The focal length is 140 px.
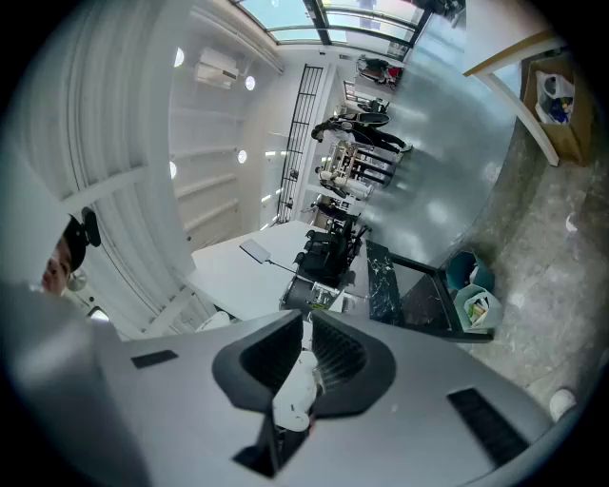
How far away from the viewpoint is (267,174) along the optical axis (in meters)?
7.260

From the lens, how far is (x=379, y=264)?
2.170 ft

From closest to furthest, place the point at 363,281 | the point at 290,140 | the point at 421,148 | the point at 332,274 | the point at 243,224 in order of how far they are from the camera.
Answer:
the point at 363,281 < the point at 421,148 < the point at 332,274 < the point at 290,140 < the point at 243,224

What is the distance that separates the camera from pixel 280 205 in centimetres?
816.6

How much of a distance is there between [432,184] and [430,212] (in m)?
0.315

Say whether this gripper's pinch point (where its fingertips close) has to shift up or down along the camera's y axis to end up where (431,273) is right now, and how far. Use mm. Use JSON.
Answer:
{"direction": "down", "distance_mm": 165}

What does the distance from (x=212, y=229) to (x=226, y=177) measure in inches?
105.78

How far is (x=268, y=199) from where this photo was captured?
8006 mm

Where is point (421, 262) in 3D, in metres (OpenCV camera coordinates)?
(0.917, 0.179, 0.964)

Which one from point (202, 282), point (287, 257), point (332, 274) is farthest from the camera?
point (287, 257)

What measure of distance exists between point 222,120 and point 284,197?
4.815 meters

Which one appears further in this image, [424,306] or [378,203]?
[378,203]

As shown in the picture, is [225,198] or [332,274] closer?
[332,274]

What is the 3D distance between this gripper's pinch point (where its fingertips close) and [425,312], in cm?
101.4

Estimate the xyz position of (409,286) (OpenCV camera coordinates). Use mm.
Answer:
(807, 368, 953)

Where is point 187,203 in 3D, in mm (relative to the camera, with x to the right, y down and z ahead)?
(-4885, -1514, 4881)

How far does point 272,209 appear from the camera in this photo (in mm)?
8396

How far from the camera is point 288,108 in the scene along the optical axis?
201.34 inches

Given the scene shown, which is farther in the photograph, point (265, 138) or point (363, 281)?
point (265, 138)

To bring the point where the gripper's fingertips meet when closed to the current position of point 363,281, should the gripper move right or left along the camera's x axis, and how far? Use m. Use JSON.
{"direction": "right", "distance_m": 0.267}

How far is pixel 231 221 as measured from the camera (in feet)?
24.768

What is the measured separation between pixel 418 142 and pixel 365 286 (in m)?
2.180

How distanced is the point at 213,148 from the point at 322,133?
5.419m

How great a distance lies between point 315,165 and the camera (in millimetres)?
6293

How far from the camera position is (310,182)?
661.3cm

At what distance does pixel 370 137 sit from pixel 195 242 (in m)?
7.254

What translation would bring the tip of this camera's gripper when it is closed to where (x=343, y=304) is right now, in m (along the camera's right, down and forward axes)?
(0.218, 0.312, 0.643)
